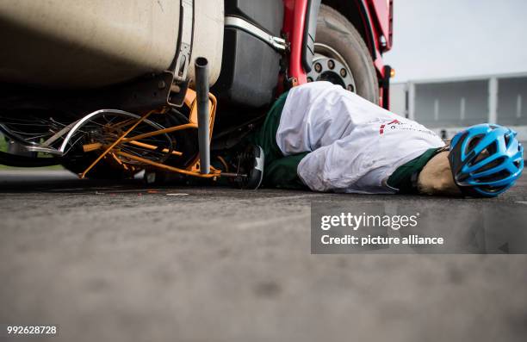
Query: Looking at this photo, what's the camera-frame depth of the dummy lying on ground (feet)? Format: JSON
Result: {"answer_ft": 5.3}
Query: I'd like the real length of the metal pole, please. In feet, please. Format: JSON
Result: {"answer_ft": 1.3}
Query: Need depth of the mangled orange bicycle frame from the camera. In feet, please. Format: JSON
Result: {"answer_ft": 5.8}
